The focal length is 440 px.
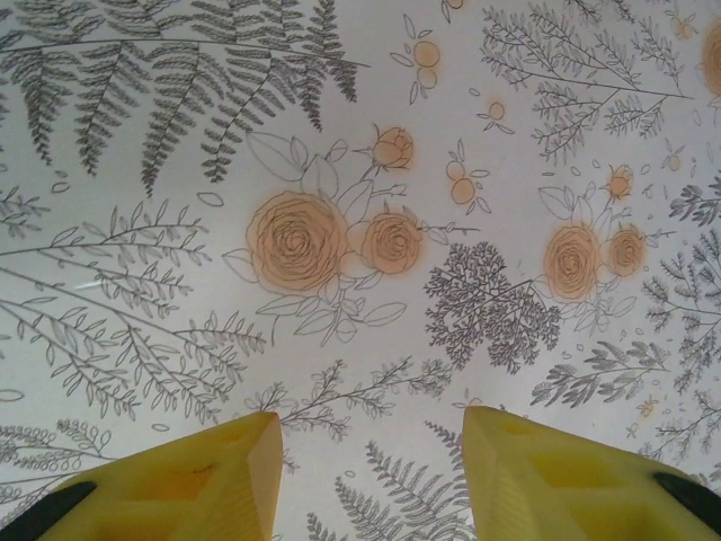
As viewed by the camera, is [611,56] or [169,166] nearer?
[169,166]

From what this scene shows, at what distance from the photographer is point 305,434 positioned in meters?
0.179

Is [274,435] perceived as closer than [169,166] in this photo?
Yes

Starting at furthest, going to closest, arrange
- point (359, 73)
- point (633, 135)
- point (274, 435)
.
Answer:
point (633, 135)
point (359, 73)
point (274, 435)

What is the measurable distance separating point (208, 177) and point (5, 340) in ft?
0.272

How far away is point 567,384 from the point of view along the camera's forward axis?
0.234m

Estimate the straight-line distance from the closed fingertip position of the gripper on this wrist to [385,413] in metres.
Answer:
0.103

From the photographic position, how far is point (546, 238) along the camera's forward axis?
0.222 m

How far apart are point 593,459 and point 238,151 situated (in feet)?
0.473

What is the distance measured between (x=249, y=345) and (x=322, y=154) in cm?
7.9

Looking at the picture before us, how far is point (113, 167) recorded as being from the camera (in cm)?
14.6

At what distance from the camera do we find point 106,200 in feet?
0.478

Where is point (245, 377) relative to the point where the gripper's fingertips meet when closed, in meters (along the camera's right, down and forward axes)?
(-0.047, 0.006, 0.074)

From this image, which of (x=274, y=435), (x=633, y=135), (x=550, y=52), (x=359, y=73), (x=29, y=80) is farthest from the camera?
(x=633, y=135)

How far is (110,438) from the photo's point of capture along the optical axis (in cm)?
15.1

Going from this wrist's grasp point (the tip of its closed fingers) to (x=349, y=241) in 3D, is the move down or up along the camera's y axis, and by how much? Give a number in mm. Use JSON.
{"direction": "up", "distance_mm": 46}

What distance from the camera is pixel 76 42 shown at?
140mm

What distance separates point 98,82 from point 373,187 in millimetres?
103

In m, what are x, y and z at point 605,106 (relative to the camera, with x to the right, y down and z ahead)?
(0.129, -0.088, 0.232)

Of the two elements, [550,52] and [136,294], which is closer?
[136,294]

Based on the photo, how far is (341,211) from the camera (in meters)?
0.178

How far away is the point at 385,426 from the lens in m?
0.193

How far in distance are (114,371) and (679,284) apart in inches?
11.96

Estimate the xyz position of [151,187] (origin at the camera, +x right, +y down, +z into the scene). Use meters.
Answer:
(-0.074, -0.029, 0.151)

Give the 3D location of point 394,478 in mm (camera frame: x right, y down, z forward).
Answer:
(14, 93, 196)

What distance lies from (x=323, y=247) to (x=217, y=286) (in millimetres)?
43

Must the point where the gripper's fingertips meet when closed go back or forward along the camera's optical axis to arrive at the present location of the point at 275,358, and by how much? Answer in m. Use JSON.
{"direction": "forward", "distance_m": 0.078}
